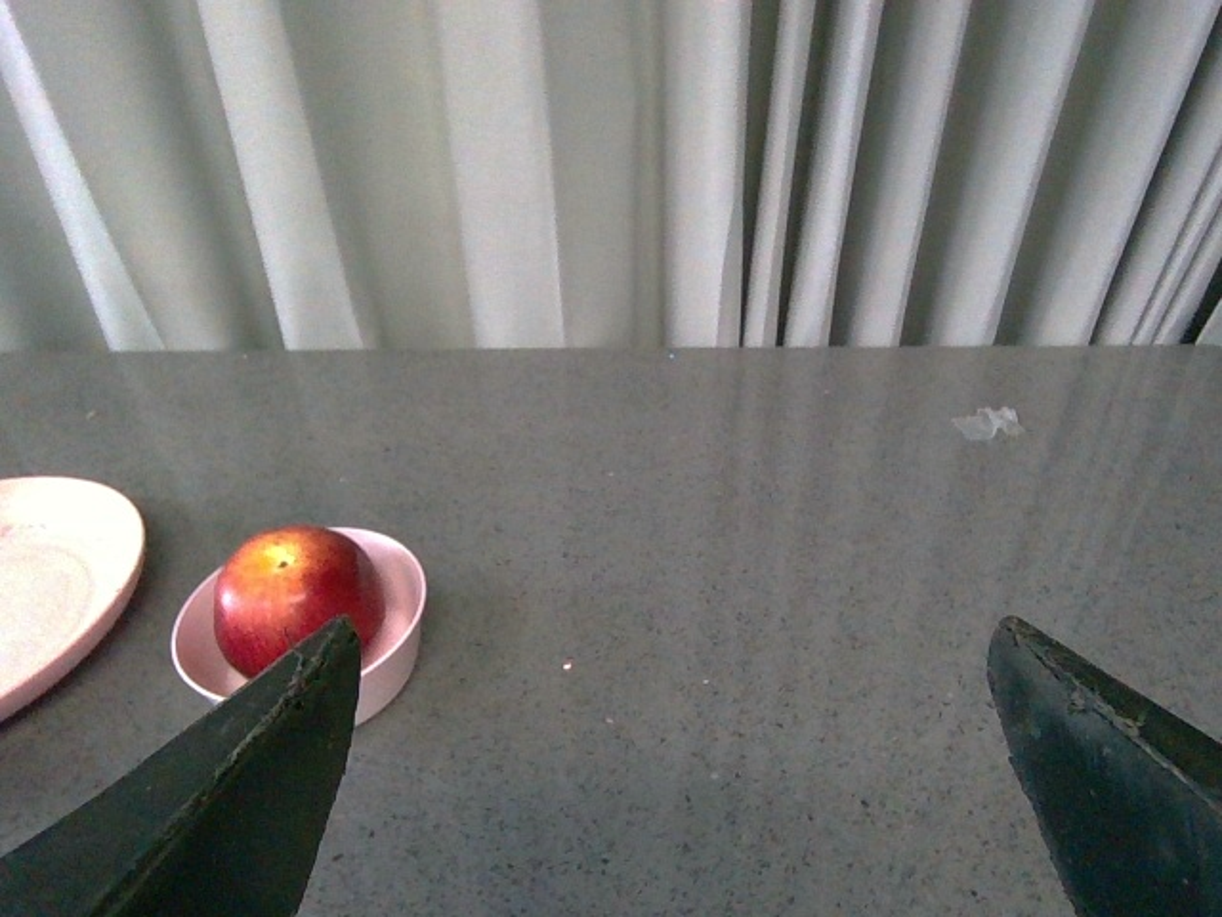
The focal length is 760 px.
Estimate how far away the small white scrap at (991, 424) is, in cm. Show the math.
True size ~ 5.4 cm
Edges: (953, 424), (1020, 424)
Apparent size = 1020 - 953 = 67 px
Depth = focal length * true size / apparent size = 760 * 5.4 / 67 = 61.3 cm
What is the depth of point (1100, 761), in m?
0.079
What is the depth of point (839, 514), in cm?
51.1
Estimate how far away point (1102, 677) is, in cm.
8.5
